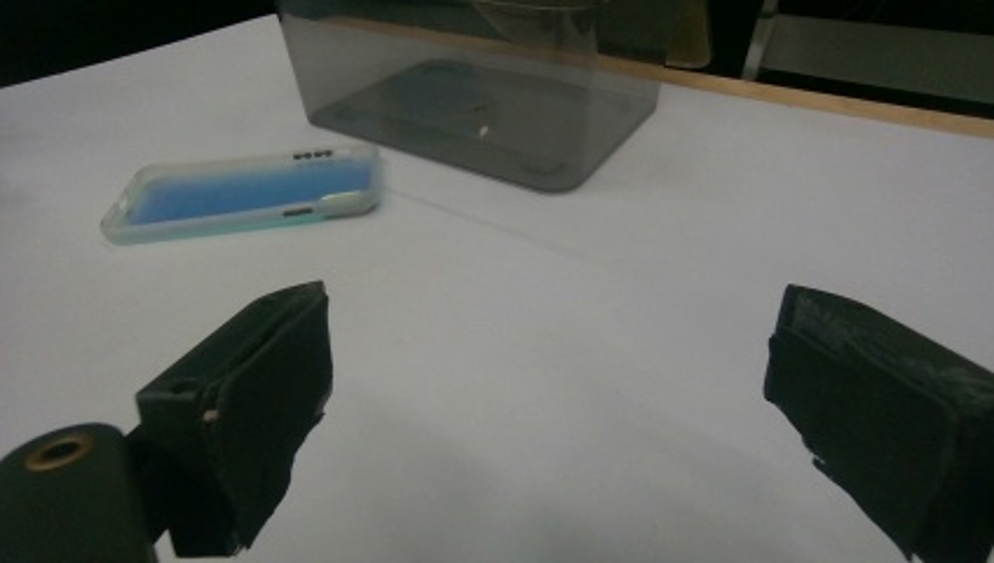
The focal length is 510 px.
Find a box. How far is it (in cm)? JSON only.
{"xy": [484, 85], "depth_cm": 27.5}
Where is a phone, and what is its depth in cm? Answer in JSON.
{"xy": [221, 195], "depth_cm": 30.2}
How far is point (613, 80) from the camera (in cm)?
28.4
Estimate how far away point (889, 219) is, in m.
0.269
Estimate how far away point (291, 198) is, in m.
0.299
